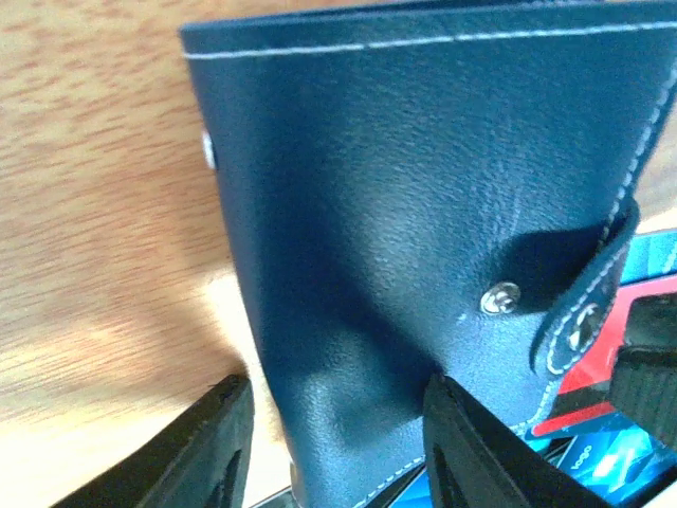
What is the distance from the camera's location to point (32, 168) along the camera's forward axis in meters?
0.062

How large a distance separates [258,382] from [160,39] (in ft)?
0.238

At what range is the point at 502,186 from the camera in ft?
0.225

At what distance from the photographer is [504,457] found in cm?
5.9

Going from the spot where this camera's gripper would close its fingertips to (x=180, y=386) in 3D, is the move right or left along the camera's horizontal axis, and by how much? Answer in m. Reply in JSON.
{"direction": "left", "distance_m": 0.035}

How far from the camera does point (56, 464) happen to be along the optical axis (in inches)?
3.54

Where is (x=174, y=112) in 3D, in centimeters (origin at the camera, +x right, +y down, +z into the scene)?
(-2.5, -2.2, 6.4)

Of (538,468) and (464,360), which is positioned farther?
(464,360)

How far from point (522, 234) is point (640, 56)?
3.2 cm

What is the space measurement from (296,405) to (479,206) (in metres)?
0.050

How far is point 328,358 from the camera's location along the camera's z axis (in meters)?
0.076

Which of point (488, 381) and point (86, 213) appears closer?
point (86, 213)

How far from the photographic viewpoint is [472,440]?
0.217 feet

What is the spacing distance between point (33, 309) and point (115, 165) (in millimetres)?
31

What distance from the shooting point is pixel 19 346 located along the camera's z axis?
0.244 feet

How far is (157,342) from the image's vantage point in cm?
8.3

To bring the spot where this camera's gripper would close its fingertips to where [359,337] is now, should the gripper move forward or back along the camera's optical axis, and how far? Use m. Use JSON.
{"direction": "back", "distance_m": 0.020}

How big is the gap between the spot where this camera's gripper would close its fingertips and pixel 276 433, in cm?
2.5

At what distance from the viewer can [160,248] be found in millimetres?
74

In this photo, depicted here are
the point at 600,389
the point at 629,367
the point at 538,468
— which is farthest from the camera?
the point at 600,389

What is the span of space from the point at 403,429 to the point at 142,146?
78mm

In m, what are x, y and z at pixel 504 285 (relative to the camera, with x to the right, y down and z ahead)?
(0.033, 0.007, 0.080)

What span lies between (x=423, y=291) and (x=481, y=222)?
1.6 cm

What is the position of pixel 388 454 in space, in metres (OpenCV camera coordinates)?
(0.012, 0.047, 0.096)

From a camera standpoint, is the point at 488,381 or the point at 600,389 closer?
the point at 488,381

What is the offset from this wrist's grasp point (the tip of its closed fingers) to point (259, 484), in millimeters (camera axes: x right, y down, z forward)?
(-22, 32, 21)

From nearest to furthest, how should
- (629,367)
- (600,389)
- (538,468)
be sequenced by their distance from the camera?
(538,468)
(629,367)
(600,389)
